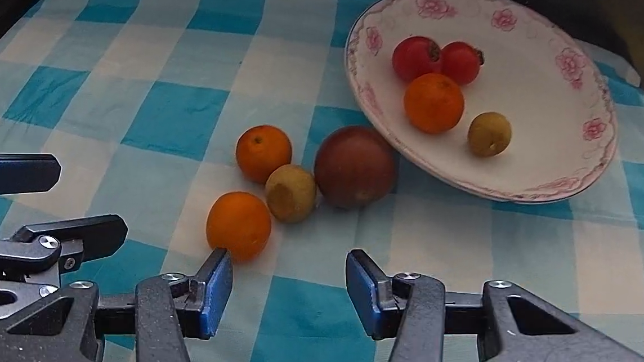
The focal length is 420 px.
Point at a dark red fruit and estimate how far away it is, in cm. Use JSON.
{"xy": [417, 56], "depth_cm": 23.7}
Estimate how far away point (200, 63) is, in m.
0.285
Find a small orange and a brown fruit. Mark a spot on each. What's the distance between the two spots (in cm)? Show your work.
Small orange: pixel (432, 99), depth: about 21.9 cm
Brown fruit: pixel (354, 162), depth: about 19.8 cm
Gap across the image: about 5.9 cm
Depth gap = 21.9 - 19.8 = 2.1 cm
Total distance = sqrt(gap across the image^2 + depth gap^2) = sqrt(5.9^2 + 2.1^2) = 6.3 cm
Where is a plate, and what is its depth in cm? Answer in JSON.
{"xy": [536, 76], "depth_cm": 25.8}
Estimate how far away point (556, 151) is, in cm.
22.0
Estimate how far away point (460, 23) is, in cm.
28.5
